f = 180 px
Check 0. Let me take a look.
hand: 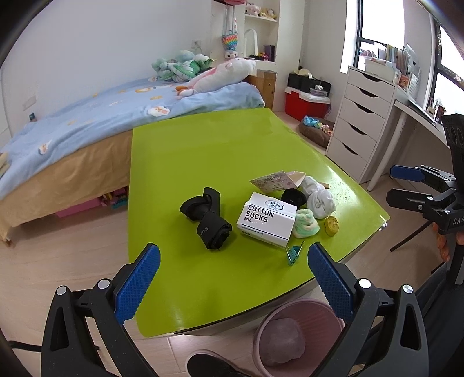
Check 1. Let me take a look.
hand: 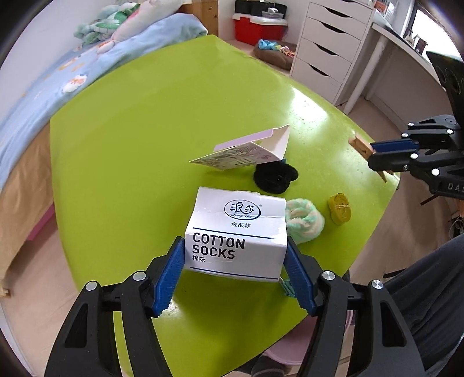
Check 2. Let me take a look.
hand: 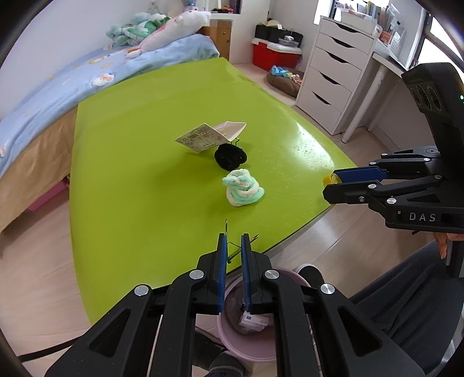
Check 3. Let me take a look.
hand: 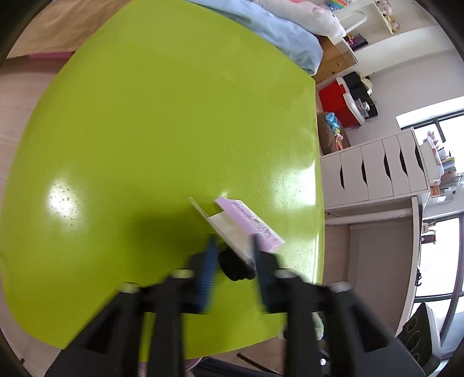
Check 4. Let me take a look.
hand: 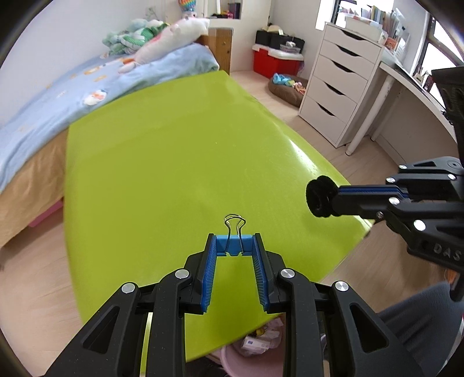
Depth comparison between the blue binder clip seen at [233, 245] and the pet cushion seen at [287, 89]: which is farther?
pet cushion
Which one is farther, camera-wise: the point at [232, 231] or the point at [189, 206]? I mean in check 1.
point at [189, 206]
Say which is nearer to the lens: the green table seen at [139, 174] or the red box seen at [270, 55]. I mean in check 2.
green table
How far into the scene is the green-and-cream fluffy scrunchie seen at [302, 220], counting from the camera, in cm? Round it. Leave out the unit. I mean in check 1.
12
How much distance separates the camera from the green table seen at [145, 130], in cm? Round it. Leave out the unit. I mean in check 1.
19
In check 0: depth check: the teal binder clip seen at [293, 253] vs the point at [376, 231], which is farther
point at [376, 231]
